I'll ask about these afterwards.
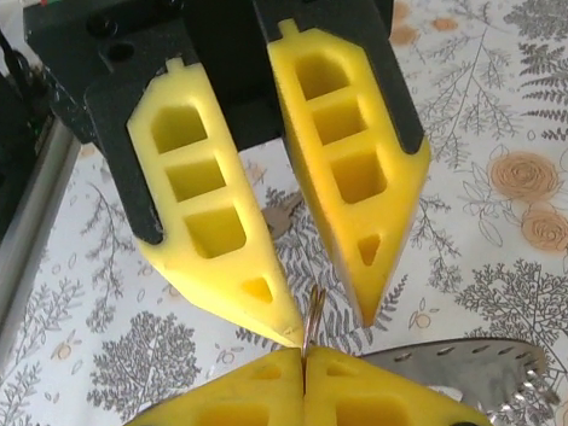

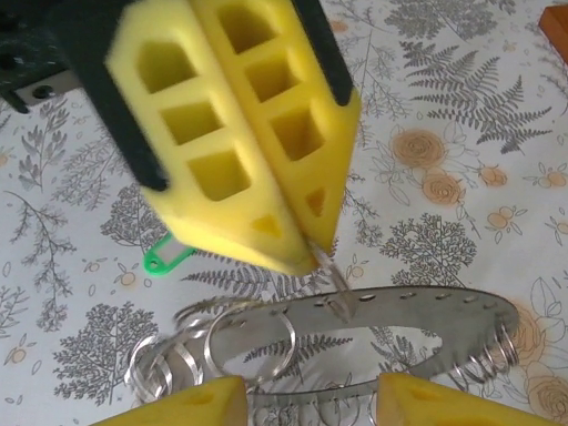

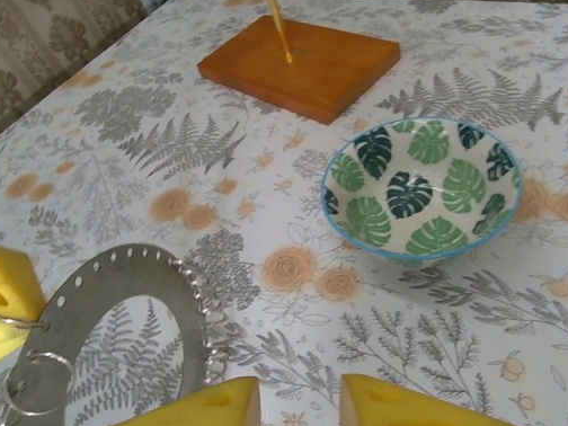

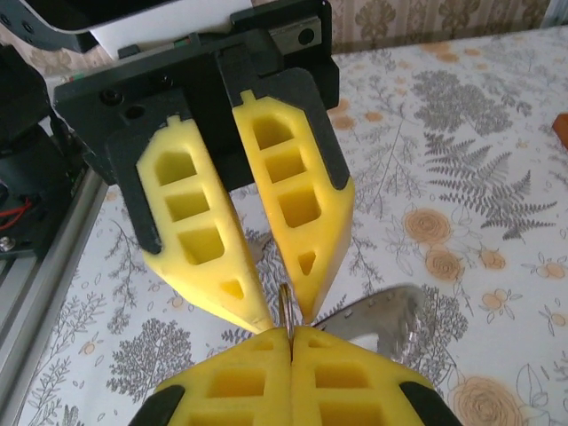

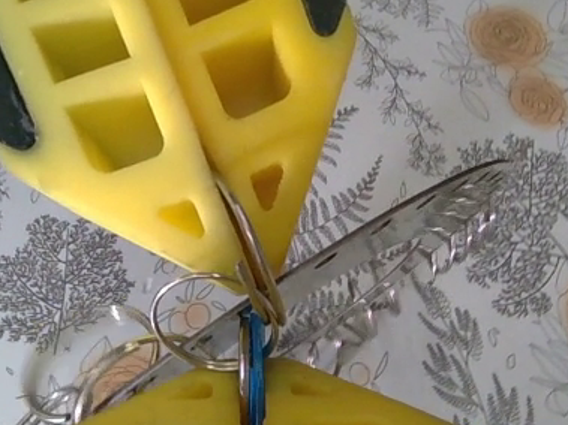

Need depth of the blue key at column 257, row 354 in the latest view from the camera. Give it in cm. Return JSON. {"answer_cm": 8.9}
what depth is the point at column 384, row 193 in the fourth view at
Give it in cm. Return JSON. {"answer_cm": 33.9}
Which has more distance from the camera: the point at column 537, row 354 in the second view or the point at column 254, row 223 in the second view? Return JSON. {"answer": "point at column 537, row 354 in the second view"}
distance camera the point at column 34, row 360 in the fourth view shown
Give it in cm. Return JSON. {"answer_cm": 26.4}
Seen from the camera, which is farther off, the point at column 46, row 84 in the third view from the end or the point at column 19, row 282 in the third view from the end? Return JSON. {"answer": "point at column 46, row 84 in the third view from the end"}
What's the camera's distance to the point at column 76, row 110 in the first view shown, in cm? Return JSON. {"answer_cm": 12.8}
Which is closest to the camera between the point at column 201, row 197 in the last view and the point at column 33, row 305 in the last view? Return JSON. {"answer": "point at column 201, row 197 in the last view"}
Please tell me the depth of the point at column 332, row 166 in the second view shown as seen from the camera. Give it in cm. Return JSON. {"answer_cm": 9.4}
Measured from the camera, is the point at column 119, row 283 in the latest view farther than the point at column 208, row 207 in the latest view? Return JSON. {"answer": true}
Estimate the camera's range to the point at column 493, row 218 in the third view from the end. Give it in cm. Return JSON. {"answer_cm": 26.0}
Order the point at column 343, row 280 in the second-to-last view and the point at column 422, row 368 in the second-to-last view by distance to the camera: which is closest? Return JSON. {"answer": "point at column 422, row 368 in the second-to-last view"}
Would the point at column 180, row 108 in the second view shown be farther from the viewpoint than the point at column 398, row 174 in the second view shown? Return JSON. {"answer": false}
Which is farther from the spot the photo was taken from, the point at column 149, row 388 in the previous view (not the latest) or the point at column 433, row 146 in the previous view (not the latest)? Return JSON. {"answer": "point at column 433, row 146 in the previous view (not the latest)"}
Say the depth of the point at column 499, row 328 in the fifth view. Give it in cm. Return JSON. {"answer_cm": 23.9}
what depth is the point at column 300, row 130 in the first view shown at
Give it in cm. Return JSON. {"answer_cm": 9.9}
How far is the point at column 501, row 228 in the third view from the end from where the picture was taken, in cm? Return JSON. {"answer_cm": 24.1}
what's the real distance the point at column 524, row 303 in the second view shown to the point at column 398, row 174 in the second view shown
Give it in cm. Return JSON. {"answer_cm": 11.9}
